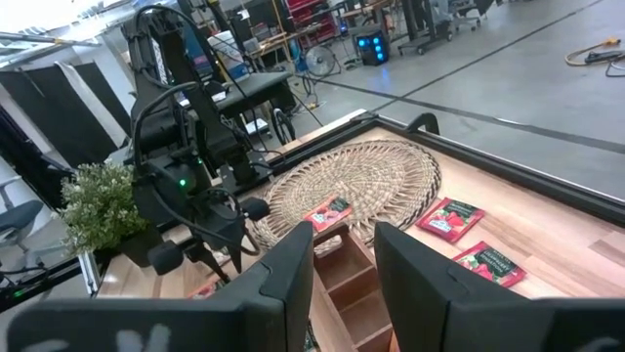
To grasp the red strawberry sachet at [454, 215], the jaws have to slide right.
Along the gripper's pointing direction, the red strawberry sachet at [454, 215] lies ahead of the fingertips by 311 mm.
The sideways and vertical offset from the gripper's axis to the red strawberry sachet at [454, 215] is 191 mm right and 153 mm down.
